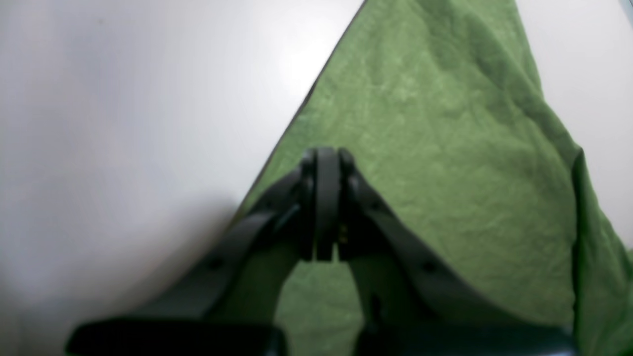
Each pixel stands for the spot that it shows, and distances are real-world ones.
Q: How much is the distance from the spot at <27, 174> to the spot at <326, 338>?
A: 8.3 in
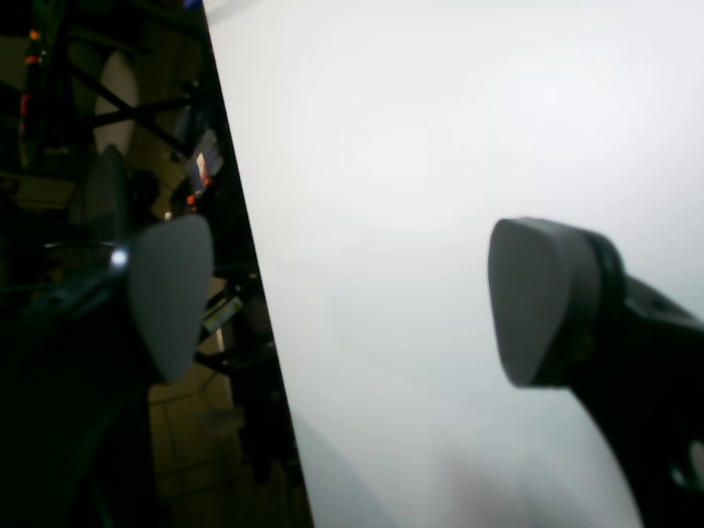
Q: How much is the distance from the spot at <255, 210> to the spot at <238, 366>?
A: 29.6 in
